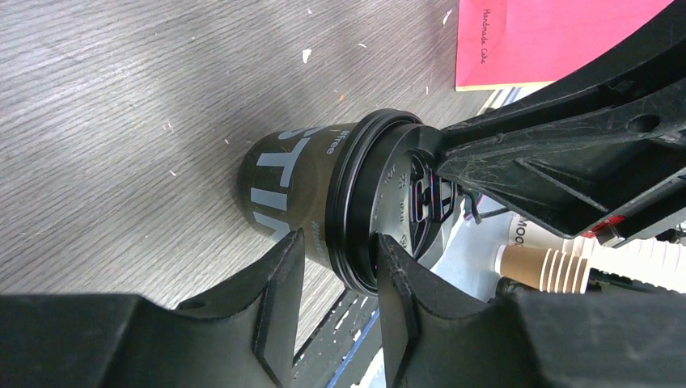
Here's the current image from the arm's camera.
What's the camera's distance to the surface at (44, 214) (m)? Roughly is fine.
0.14 m.
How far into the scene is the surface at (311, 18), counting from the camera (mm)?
228 mm.
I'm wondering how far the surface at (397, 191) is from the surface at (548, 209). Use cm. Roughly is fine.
9 cm.
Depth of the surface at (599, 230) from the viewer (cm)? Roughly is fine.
17 cm.
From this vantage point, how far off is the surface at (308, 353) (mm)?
284 mm.
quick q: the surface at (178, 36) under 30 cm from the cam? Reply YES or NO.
YES.
